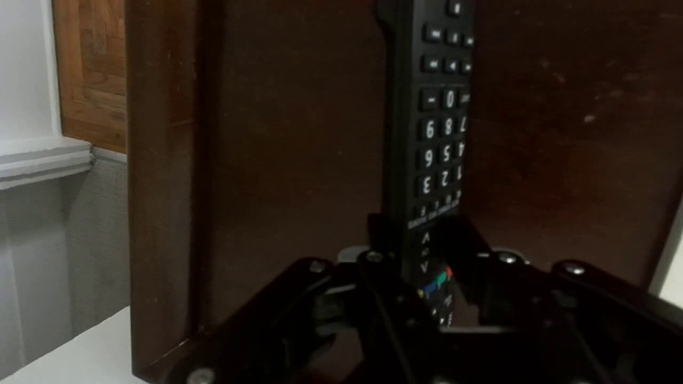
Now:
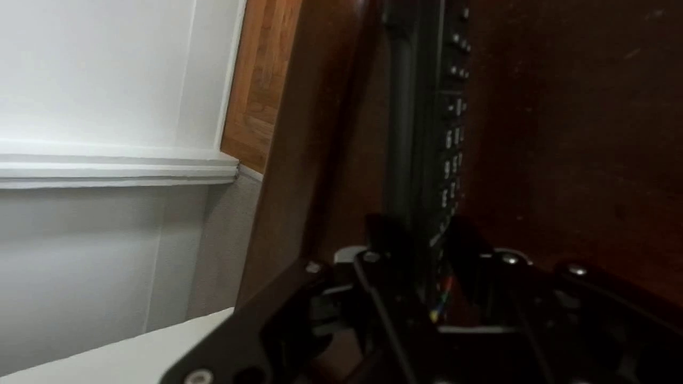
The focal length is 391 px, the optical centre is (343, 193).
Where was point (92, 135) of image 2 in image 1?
out of view
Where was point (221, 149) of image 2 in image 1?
[63, 134]
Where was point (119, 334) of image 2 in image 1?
out of view
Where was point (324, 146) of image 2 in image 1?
[190, 124]
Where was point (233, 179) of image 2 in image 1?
[90, 166]
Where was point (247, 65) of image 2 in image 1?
[71, 28]
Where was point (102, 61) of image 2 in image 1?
out of view
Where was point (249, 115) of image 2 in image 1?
[90, 88]
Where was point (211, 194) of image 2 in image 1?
[65, 188]
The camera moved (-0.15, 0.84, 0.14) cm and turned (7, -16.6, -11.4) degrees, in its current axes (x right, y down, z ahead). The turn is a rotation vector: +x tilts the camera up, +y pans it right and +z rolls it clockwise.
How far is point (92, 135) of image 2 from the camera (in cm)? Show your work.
Match in image 1: out of view, so can't triangulate
Depth by eye: about 114.4 cm
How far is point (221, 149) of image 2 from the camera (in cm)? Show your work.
Match in image 1: (63, 134)
Lens distortion: small
Corrected for the turn = (63, 134) rotated by (-7, 16.6, 11.4) degrees = (220, 151)
Parallax in y = 151 - 149 = 2 px, too small to triangulate
Depth by eye: about 157.6 cm
